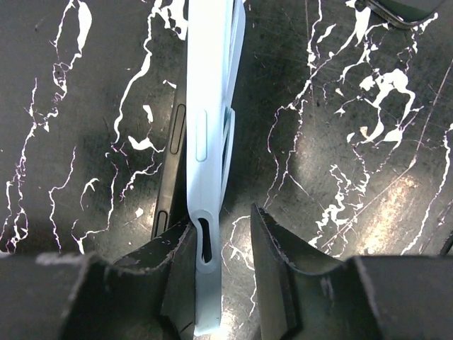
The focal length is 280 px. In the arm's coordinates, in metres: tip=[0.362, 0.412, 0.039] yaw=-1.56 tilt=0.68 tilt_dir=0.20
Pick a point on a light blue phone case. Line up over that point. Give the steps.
Light blue phone case: at (209, 106)
Where the gripper would land: (226, 209)
Error right in the picture ≈ 0.002 m
Error up in the picture ≈ 0.053 m
Picture right, in the arm's axes = (cos(yaw), sin(yaw)) = (cos(-1.56), sin(-1.56)) = (0.011, -1.000)
Picture up, in the arm's axes = (-sin(yaw), cos(yaw)) = (1.000, 0.011)
Move = error right × picture right + error up × picture up = 0.002 × (0.011, -1.000) + 0.053 × (1.000, 0.011) = (0.053, -0.001) m
Goal = tip + move = (0.362, 0.412) + (0.053, -0.001) = (0.415, 0.411) m
Length of the move = √(0.053² + (-0.001)²) = 0.053 m
Lined up already (within 0.02 m)? 0.053 ≥ 0.02, so no
